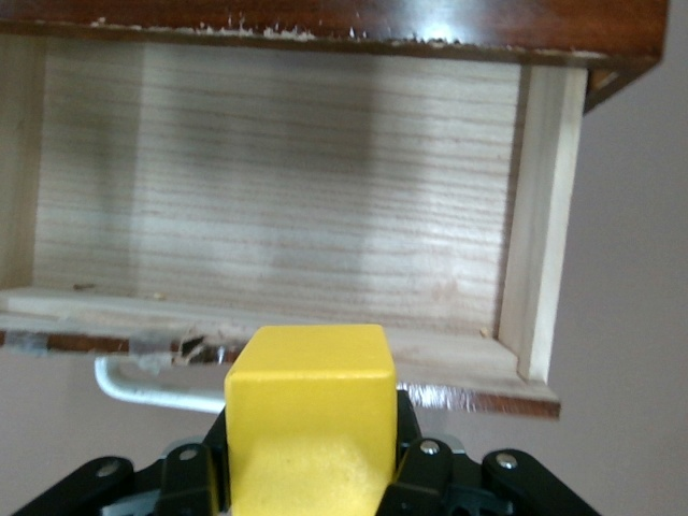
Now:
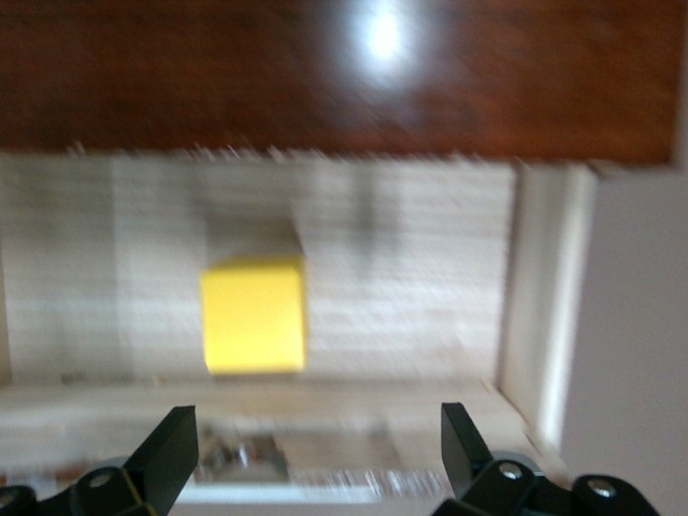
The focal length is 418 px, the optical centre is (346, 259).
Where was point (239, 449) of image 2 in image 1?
[220, 347]
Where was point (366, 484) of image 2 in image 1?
hidden
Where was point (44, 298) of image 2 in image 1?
[69, 209]
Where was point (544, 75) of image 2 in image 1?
out of view
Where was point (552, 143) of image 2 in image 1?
[529, 30]
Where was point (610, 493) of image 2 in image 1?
on the gripper
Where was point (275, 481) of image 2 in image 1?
hidden
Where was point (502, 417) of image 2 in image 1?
[494, 354]
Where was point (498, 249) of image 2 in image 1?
[498, 189]
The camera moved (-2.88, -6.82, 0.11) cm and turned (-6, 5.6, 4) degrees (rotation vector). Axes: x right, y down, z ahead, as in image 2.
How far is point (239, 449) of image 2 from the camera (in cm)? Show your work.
Same point in image 1: (220, 347)
Lens distortion: small
Corrected for the turn = (220, 347) rotated by (6, -5.6, -4) degrees = (182, 314)
Parallax in y = 314 - 449 = -135 px
Pixels from centre = 314 - 259 = 55 px
Depth = (focal length * move down - pixels from centre * move ahead) / parallax = (418 * (-6.82) - 55 * 0.11) / (-135) = (-2850.76 - 6.05) / (-135) = -2856.81 / (-135) = 21.2 cm
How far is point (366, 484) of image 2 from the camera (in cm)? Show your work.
Same point in image 1: hidden, so can't triangulate
Estimated depth ~ 20.2 cm
